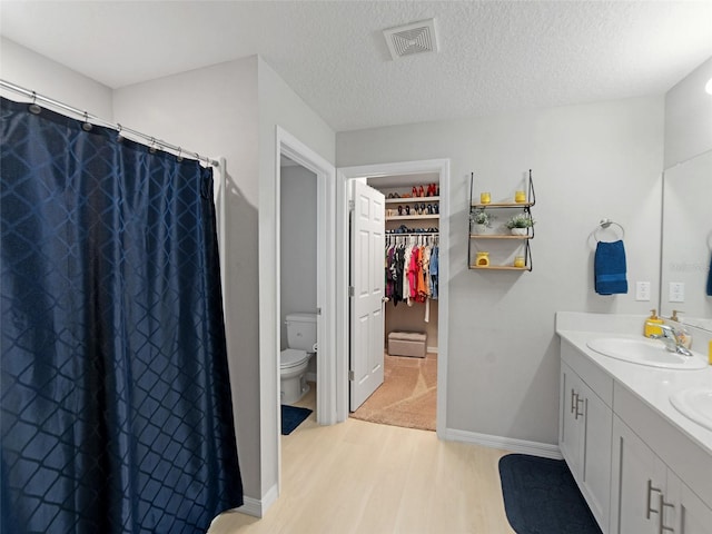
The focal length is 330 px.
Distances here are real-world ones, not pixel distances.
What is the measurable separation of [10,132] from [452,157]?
2.32 metres

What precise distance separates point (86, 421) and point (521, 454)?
2542 mm

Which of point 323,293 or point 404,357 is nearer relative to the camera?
point 323,293

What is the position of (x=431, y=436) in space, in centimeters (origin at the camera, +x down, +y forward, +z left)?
(131, 259, -58)

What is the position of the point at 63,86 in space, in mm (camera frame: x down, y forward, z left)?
(-1005, 1860, 1623)

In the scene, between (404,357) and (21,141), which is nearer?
(21,141)

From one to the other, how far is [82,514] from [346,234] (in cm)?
214

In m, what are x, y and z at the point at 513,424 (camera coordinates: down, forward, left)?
(1.13, 2.41, -1.13)

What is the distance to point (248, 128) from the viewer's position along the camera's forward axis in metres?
1.75

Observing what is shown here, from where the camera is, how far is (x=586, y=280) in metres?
2.22

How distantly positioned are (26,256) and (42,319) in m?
0.21

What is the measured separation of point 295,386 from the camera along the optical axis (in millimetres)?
3203

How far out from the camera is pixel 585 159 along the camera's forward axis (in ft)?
7.26

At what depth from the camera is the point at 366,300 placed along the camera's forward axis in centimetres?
312

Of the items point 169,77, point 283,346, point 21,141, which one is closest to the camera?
point 21,141

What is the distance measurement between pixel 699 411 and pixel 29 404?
226 cm

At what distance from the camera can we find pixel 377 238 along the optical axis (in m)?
3.41

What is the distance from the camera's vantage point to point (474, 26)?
149 cm

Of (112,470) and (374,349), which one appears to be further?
(374,349)

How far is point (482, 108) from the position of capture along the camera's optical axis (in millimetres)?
2287

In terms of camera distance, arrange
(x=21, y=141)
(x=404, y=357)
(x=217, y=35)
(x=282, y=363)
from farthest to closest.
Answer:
(x=404, y=357)
(x=282, y=363)
(x=217, y=35)
(x=21, y=141)

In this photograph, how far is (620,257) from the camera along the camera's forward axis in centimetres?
208

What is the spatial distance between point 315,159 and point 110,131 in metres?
1.29
